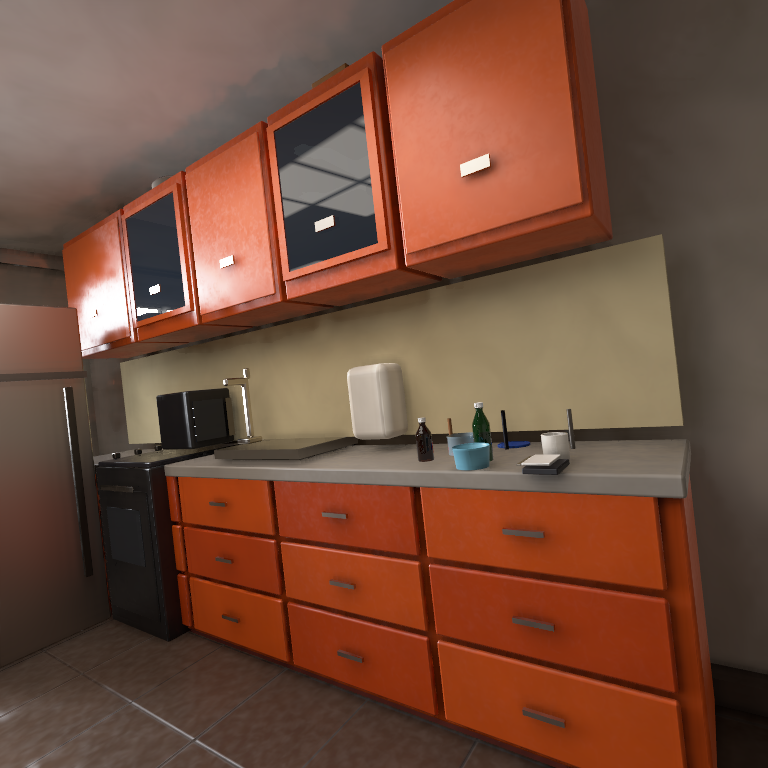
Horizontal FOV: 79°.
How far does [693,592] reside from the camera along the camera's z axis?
115.0 cm

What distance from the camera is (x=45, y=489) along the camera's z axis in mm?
2511

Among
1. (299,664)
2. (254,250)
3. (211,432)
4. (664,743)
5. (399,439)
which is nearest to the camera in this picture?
(664,743)

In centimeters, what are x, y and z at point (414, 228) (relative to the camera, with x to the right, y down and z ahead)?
(11.0, -55.8, 165.4)

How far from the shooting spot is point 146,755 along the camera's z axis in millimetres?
1611

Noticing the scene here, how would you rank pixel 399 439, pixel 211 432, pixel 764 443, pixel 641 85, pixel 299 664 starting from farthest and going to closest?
pixel 211 432
pixel 399 439
pixel 299 664
pixel 641 85
pixel 764 443

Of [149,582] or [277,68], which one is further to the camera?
[149,582]

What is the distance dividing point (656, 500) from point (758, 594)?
0.80 m

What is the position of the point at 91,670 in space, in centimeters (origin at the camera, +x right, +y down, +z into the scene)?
(-139.0, 136.1, 218.9)

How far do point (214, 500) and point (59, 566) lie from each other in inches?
43.99

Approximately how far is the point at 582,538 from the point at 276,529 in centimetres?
127.3

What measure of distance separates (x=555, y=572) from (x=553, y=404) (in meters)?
0.62

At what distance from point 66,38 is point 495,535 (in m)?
2.35

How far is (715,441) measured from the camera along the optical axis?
5.196ft

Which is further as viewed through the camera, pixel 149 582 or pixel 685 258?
pixel 149 582

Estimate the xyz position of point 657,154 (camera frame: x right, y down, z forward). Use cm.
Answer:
(96.6, -81.0, 162.6)

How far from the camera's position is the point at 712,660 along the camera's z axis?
1629 mm

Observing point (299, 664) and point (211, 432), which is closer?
point (299, 664)

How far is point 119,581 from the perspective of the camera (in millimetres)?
2603

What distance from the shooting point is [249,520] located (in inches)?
81.37

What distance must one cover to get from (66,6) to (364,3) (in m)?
1.04

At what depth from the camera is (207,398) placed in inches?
102.26

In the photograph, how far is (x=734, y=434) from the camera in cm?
155.3
